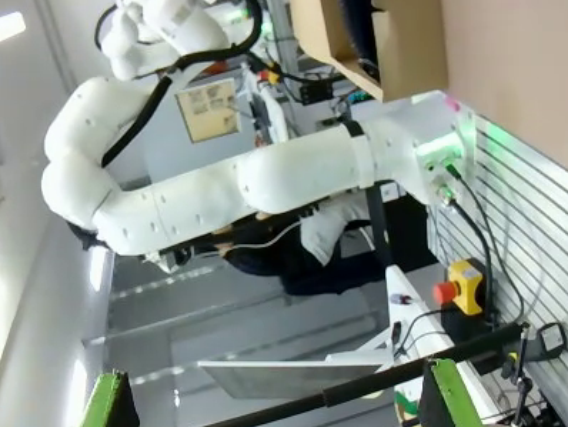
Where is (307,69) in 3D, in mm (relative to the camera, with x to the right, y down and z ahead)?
(132, -768, 2702)

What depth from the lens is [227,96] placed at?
11.311 feet

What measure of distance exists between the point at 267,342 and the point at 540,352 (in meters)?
3.314

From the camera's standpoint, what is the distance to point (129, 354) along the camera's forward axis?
3882 mm

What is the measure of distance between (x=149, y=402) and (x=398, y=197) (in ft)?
7.846

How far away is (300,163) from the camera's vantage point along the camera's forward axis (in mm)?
821

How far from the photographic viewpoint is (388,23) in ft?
1.725

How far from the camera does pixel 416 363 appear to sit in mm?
608

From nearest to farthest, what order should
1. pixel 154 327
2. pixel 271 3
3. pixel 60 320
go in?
pixel 271 3, pixel 60 320, pixel 154 327

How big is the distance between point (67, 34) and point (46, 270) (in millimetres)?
3222

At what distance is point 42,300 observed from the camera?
325.9 centimetres

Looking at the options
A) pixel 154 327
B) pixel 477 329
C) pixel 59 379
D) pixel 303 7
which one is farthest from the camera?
pixel 154 327

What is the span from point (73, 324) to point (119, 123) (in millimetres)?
3207

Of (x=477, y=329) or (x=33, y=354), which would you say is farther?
(x=33, y=354)

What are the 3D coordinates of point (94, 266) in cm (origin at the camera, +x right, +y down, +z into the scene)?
(-171.2, 46.8, 448.6)

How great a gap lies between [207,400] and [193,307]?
990 millimetres

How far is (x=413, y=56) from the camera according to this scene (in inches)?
21.76

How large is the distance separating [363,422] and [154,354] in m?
1.699

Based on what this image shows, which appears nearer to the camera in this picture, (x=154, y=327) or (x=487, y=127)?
(x=487, y=127)

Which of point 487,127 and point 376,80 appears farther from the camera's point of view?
point 487,127

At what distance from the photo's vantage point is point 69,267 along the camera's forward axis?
394.4 cm

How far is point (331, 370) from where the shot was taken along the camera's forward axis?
859 mm

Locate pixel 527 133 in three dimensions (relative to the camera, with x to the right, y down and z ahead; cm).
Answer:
(23.0, -7.8, 45.3)
